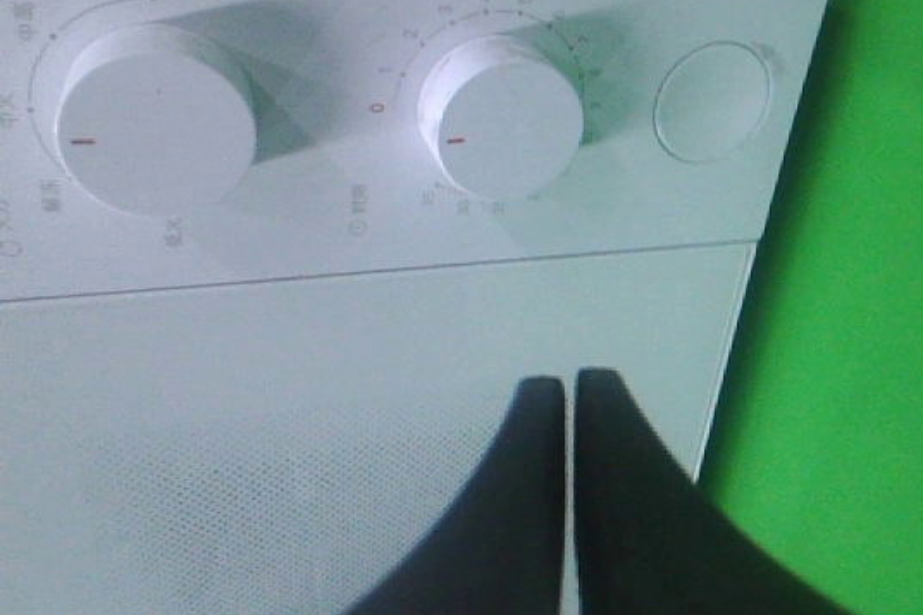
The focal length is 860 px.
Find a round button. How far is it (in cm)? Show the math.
Pixel: (713, 97)
Endpoints: (712, 43), (712, 161)
Span in the image = 161 - 43 = 118 px
Actual span ≈ 3.3 cm
Distance from the camera = focal length × actual span / span in the image = 860 × 3.3 / 118 = 24.1 cm
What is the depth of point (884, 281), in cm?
22.8
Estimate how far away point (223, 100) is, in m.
0.174
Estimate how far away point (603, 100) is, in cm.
21.6
